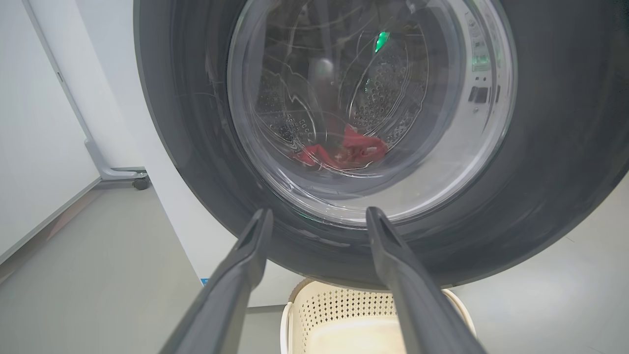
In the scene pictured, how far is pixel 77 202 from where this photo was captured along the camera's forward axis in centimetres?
81.3

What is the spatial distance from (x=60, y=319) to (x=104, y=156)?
0.614 metres

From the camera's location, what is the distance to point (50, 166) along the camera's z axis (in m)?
0.734

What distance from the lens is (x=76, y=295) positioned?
53.4 cm

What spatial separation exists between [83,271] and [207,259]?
0.473 metres

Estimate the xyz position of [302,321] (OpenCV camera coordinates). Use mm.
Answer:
(-19, 262, 413)

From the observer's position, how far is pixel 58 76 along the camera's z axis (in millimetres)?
736

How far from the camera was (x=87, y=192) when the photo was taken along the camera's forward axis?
0.867 m

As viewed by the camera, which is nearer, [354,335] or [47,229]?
[354,335]

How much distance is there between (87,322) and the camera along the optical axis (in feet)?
1.585

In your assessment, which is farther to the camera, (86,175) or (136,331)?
(86,175)

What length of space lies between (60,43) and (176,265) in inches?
30.11

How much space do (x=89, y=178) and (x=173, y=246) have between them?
0.530m

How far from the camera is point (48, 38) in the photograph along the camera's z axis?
0.680 metres

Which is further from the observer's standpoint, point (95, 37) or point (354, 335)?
point (354, 335)

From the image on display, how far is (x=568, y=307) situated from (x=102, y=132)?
55.64 inches

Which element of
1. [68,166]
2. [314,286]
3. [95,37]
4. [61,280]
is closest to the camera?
[95,37]

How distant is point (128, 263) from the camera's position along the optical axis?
60.9 centimetres

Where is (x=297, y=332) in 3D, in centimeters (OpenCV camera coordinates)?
(-2.6, 26.2, 38.5)

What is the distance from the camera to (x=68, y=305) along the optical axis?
51.2 cm

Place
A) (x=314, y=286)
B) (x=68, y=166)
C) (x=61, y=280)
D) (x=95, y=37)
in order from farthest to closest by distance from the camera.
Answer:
(x=68, y=166) > (x=61, y=280) > (x=314, y=286) > (x=95, y=37)

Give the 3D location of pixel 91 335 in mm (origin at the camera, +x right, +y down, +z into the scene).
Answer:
(-454, 339, 464)

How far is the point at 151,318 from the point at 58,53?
0.842 metres
